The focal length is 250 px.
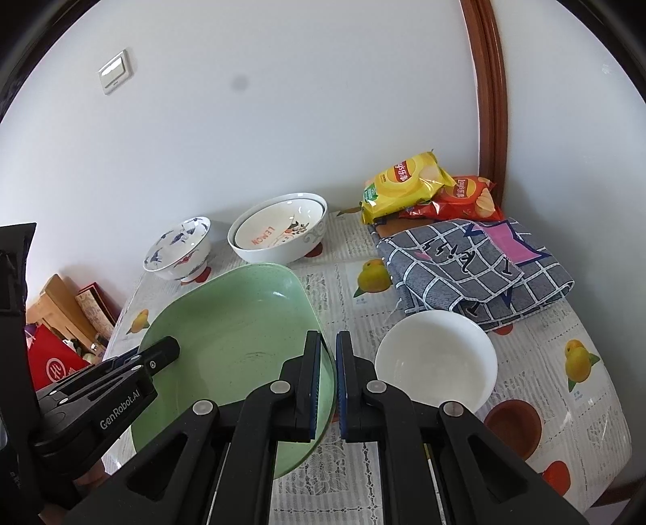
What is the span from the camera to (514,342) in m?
0.245

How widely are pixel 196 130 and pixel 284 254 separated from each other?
13.77 inches

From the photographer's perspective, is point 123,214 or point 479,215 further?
point 123,214

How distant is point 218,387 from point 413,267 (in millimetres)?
254

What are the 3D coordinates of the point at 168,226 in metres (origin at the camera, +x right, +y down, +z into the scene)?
(-0.411, -0.127, 0.539)

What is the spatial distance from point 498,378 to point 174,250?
66.4 centimetres

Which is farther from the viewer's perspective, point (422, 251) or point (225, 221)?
point (225, 221)

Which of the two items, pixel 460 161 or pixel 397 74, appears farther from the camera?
pixel 460 161

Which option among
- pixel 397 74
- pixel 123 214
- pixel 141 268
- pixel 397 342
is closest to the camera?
pixel 397 342

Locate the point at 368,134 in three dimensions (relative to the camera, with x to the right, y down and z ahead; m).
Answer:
(0.086, -0.304, 0.469)

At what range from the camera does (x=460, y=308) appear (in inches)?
10.95

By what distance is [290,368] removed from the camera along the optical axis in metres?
0.090

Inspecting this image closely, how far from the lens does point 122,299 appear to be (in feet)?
2.180

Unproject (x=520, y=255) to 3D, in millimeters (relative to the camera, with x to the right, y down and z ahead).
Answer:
(294, -31, 296)

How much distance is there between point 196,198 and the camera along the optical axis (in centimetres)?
51.1

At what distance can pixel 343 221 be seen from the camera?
1.686 ft

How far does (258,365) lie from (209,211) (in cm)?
50.2

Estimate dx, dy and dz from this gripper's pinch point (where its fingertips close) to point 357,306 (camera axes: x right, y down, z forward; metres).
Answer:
(0.041, 0.007, 0.218)

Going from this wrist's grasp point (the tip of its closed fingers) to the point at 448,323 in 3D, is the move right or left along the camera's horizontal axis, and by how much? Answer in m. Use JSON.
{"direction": "right", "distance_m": 0.126}

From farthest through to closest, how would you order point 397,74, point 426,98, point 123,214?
1. point 123,214
2. point 426,98
3. point 397,74

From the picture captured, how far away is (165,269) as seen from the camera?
399mm

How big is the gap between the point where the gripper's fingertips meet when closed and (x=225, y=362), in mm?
80

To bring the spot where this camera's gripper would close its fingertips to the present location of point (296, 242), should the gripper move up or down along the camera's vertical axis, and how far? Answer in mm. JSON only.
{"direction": "up", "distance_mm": 88}

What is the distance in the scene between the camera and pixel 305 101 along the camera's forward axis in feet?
1.351

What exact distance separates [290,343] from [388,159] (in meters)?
0.496

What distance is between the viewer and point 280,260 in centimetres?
40.9

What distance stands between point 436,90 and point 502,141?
7.89 inches
